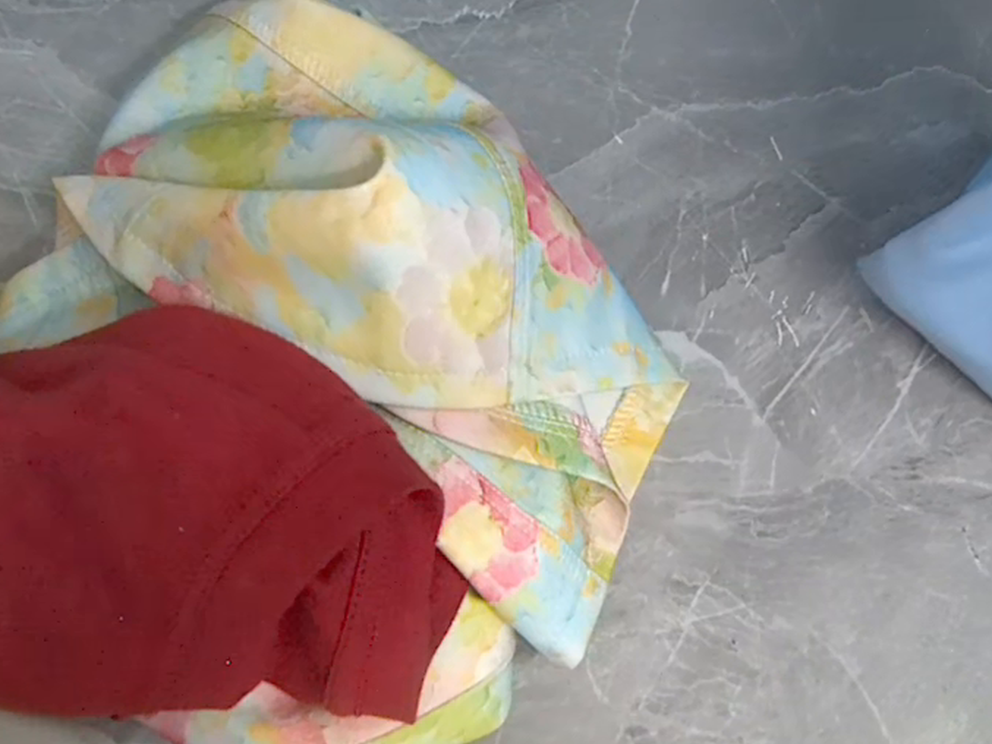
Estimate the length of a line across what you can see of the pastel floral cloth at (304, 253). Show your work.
Physical size ≈ 21.5 cm
Edges: (102, 142), (655, 447)
Size in the image = √((655 - 102)² + (447 - 142)²) = 632 px
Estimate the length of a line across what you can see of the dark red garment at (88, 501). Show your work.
Physical size ≈ 8.8 cm
Edges: (86, 715), (90, 332)
Size in the image = √((90 - 86)² + (715 - 332)²) = 383 px
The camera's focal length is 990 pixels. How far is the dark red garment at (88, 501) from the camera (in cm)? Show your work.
Depth = focal length × physical size / size in the image = 990 × 8.8 / 383 = 22.7 cm
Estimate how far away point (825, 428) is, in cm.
39.0
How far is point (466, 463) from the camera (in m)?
0.305
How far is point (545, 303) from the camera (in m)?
0.318
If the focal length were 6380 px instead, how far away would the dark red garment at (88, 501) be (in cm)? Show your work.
Depth = focal length × physical size / size in the image = 6380 × 8.8 / 383 = 146.6 cm
